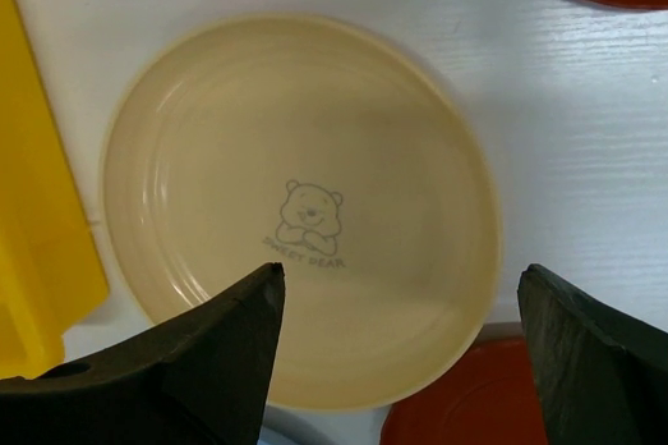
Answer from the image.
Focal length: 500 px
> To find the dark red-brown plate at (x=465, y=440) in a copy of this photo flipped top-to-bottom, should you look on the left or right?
Right
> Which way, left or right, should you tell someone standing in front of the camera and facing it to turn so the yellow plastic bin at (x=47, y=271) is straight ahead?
Right
